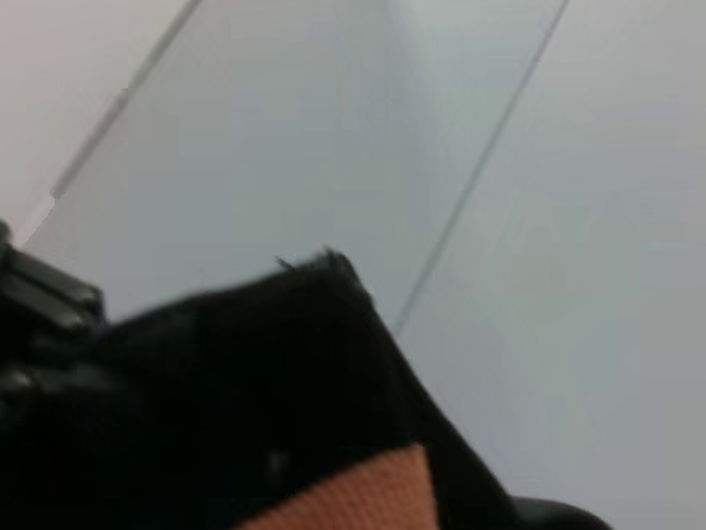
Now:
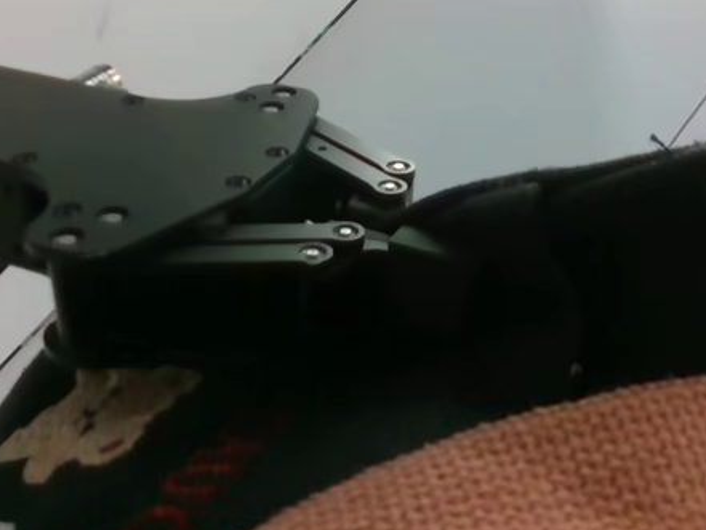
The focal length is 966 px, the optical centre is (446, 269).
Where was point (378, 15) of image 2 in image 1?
[193, 60]
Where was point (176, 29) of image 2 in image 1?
out of view
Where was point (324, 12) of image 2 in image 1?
[136, 63]
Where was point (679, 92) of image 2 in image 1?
[492, 102]
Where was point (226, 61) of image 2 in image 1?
[40, 128]
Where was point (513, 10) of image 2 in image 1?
[325, 40]
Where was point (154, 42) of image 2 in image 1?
out of view
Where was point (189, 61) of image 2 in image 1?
[0, 133]
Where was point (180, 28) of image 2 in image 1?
out of view
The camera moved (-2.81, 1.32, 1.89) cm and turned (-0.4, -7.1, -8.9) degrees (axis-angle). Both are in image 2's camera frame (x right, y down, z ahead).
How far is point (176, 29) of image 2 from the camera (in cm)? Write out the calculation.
Same point in image 1: out of view, so can't triangulate
Estimated depth ≈ 89.5 cm
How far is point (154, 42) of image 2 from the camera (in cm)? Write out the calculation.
Same point in image 1: out of view, so can't triangulate
Estimated depth ≈ 88.3 cm
